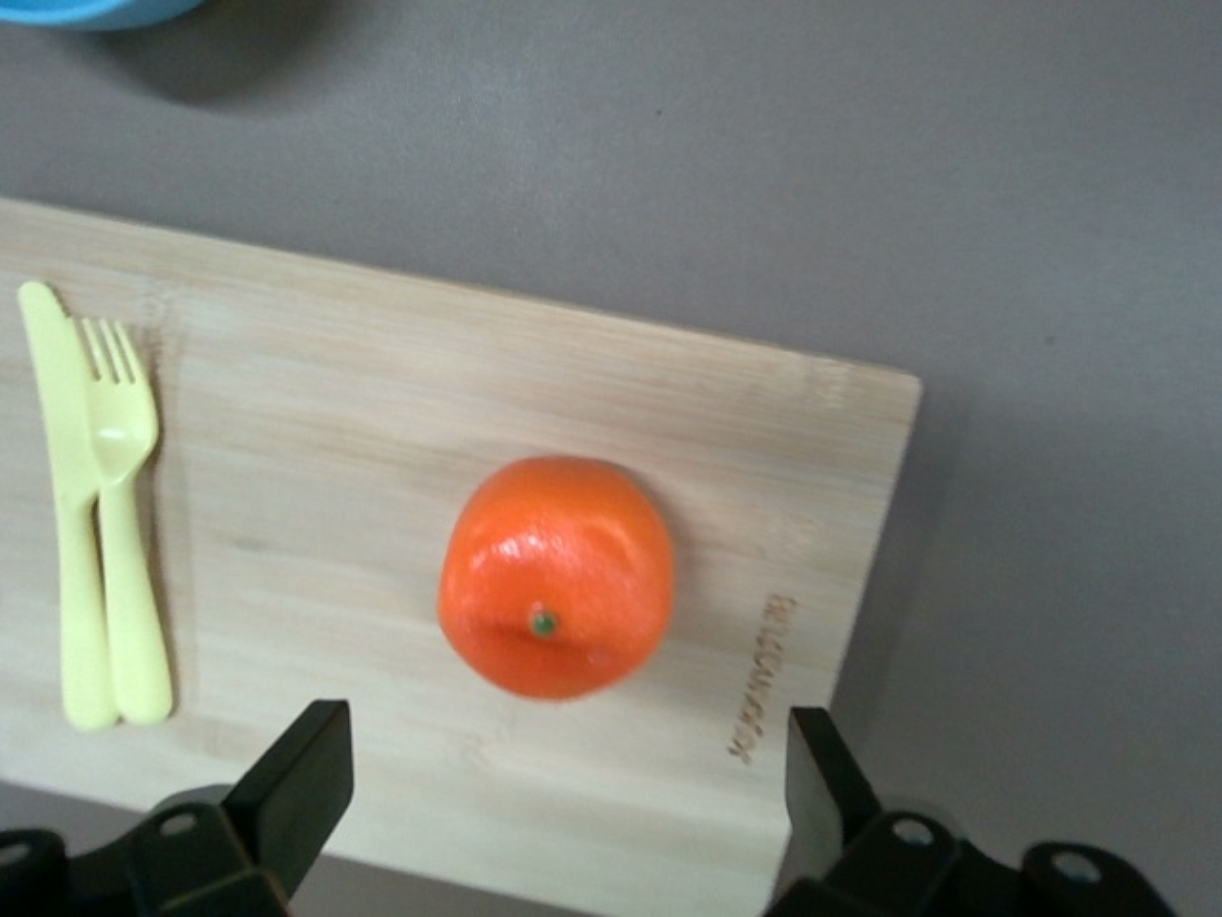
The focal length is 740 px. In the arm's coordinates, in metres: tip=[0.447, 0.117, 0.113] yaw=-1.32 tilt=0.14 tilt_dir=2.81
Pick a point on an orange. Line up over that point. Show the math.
Orange: pixel (558, 574)
Where the gripper would land: (596, 639)
Gap right in the image: about -0.010 m
Gap up in the image: about 0.021 m
Image right, in the arm's axes = (cos(yaw), sin(yaw)) = (cos(-1.32), sin(-1.32)) = (0.248, -0.969)
Image up, in the arm's axes = (-sin(yaw), cos(yaw)) = (0.969, 0.248)
Move = gap right * image right + gap up * image up = -0.010 * (0.248, -0.969) + 0.021 * (0.969, 0.248) = (0.018, 0.015) m
Target = tip + move = (0.447, 0.117) + (0.018, 0.015) = (0.465, 0.132) m
Distance to move = sqrt(0.018^2 + 0.015^2) = 0.023 m
Lined up before moving (within 0.02 m)? 0.023 >= 0.02, so no
